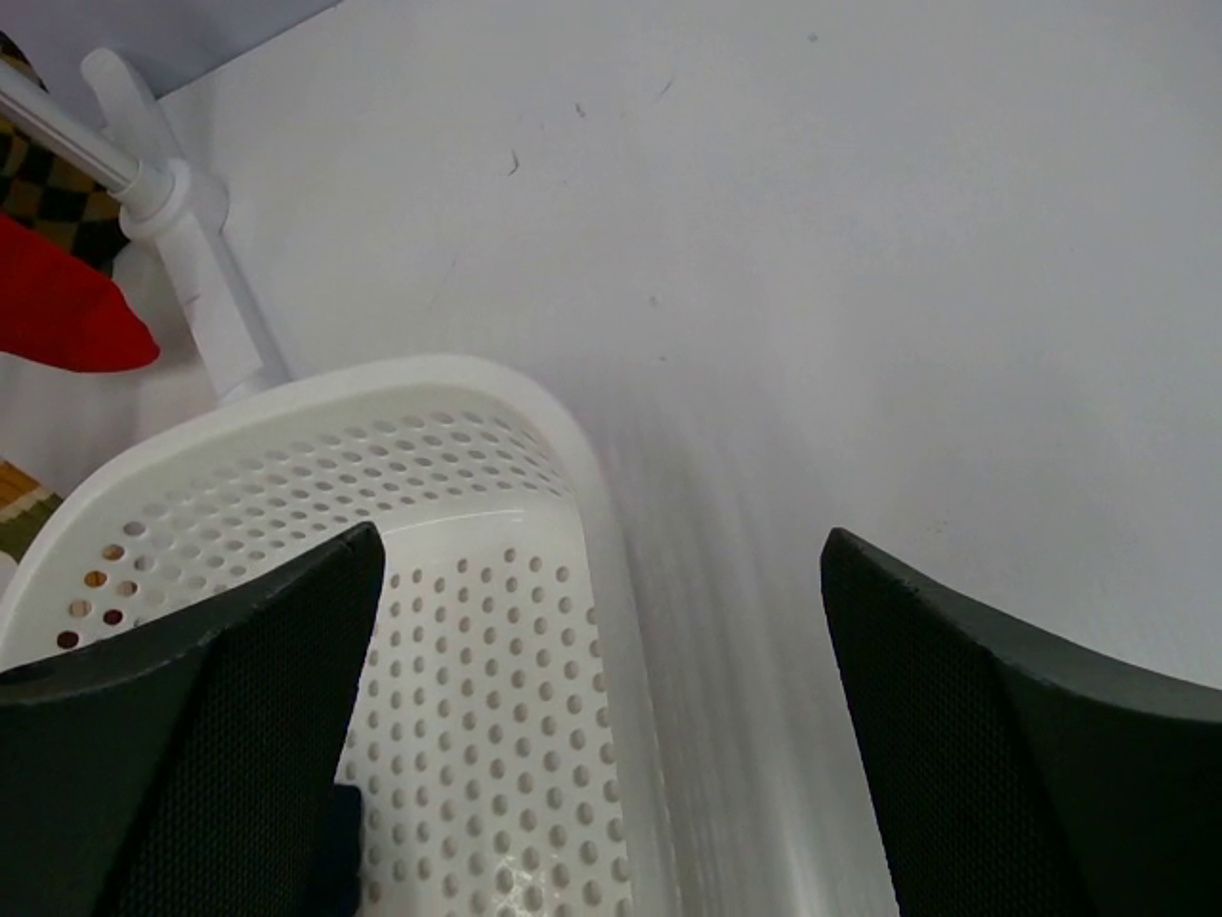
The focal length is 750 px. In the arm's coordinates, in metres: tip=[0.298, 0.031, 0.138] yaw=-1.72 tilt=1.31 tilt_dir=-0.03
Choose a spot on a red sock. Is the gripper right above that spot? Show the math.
Red sock: pixel (65, 319)
Going straight down, the gripper lands at: (740, 645)
Gap right in the image ≈ -0.295 m
Gap up in the image ≈ 0.154 m
Image right, in the arm's axes = (cos(yaw), sin(yaw)) = (cos(-1.72), sin(-1.72)) = (-0.149, -0.989)
Image up, in the arm's axes = (-sin(yaw), cos(yaw)) = (0.989, -0.149)
Move = gap right * image right + gap up * image up = -0.295 * (-0.149, -0.989) + 0.154 * (0.989, -0.149) = (0.196, 0.269) m
New position = tip + move = (0.298, 0.031) + (0.196, 0.269) = (0.494, 0.300) m
Length of the move = sqrt(0.196^2 + 0.269^2) = 0.333 m
Lined up (within 0.02 m)? 0.333 >= 0.02, so no
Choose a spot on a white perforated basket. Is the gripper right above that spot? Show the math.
White perforated basket: pixel (503, 753)
Going straight down, the gripper lands at: (740, 645)
Gap right in the image ≈ -0.086 m
Gap up in the image ≈ -0.034 m
Image right, in the arm's axes = (cos(yaw), sin(yaw)) = (cos(-1.72), sin(-1.72)) = (-0.149, -0.989)
Image up, in the arm's axes = (-sin(yaw), cos(yaw)) = (0.989, -0.149)
Move = gap right * image right + gap up * image up = -0.086 * (-0.149, -0.989) + (-0.034) * (0.989, -0.149) = (-0.021, 0.090) m
New position = tip + move = (0.298, 0.031) + (-0.021, 0.090) = (0.277, 0.121) m
Length of the move = sqrt((-0.021)^2 + 0.090^2) = 0.092 m
Lined up (within 0.02 m)? 0.092 >= 0.02, so no
